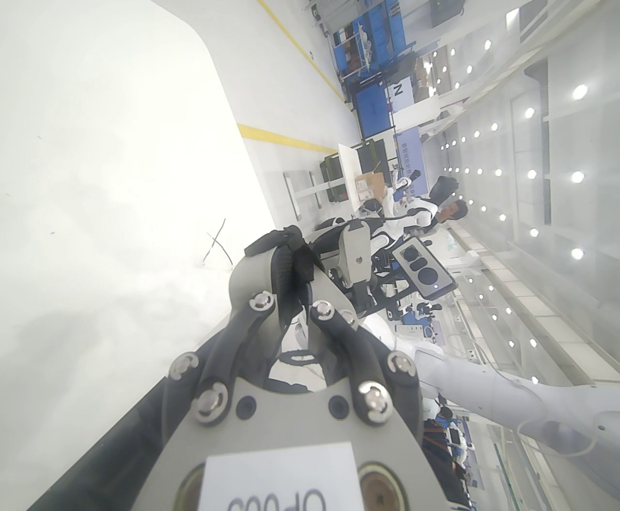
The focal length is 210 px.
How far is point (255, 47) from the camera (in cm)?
201.1
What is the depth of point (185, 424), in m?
0.057
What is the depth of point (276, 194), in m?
1.930
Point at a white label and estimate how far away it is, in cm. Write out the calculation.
Position in the image: (313, 478)
Edges: (203, 476), (357, 476)
Span in pixels = 357 - 203 = 154 px
Actual span ≈ 3.4 cm
Distance from the camera = focal length × actual span / span in pixels = 210 × 3.4 / 154 = 4.6 cm
